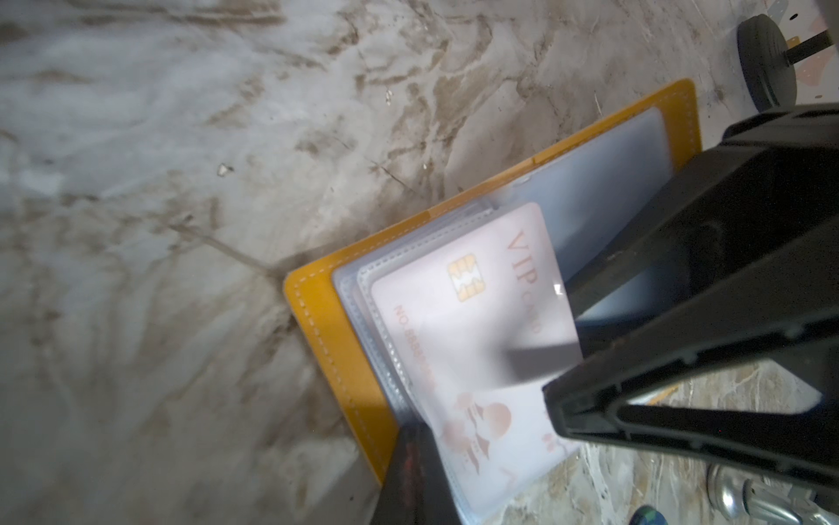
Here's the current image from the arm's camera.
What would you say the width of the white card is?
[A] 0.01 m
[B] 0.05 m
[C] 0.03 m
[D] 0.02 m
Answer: [B]
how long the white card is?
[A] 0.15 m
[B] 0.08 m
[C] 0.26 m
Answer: [B]
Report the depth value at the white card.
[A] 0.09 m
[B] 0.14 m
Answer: [A]
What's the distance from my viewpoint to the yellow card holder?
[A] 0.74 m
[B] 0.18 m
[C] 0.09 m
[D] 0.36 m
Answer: [C]
